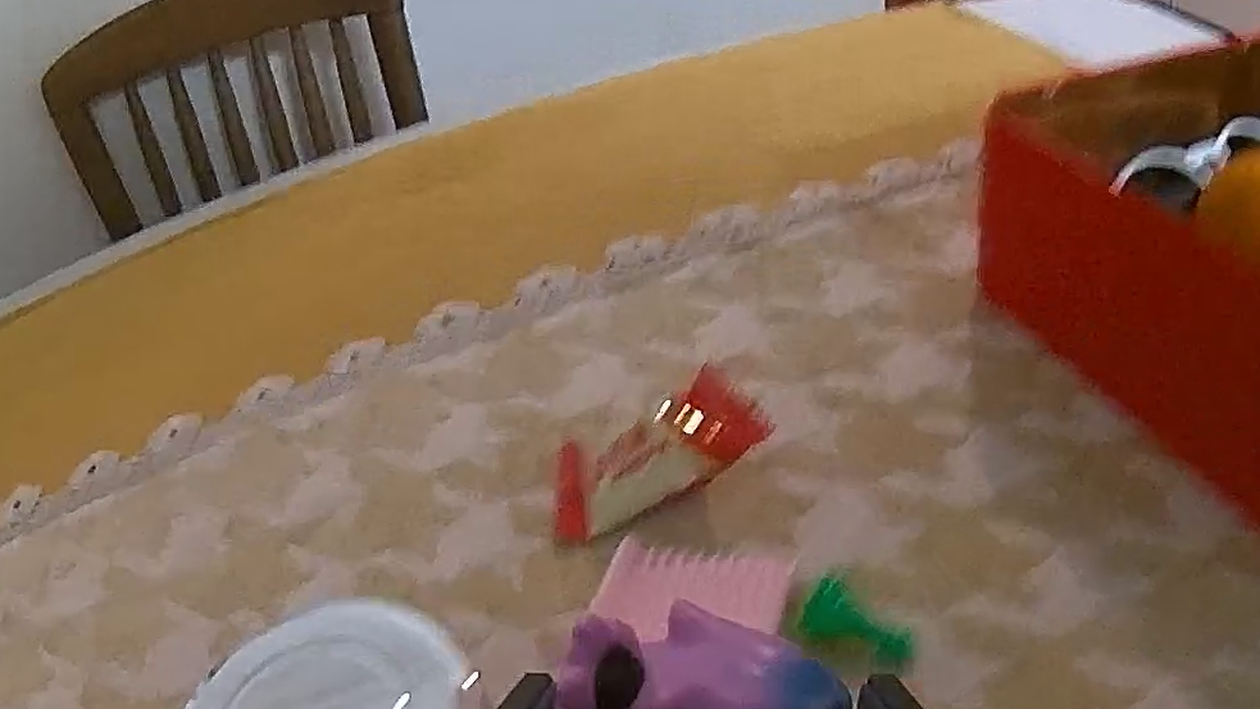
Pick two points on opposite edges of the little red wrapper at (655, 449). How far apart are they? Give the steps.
Real size ≈ 5.7 cm
Edges: (555, 505), (749, 398)
Size in pixels = sqrt((749 - 555)^2 + (505 - 398)^2) = 222 px
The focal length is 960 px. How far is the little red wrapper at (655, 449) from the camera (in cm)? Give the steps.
Depth = focal length * real size / size in pixels = 960 * 5.7 / 222 = 24.6 cm
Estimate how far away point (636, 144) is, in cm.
39.4
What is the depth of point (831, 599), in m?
0.205
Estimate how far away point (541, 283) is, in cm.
32.5
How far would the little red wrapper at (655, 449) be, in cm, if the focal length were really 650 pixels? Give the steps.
Depth = focal length * real size / size in pixels = 650 * 5.7 / 222 = 16.7 cm
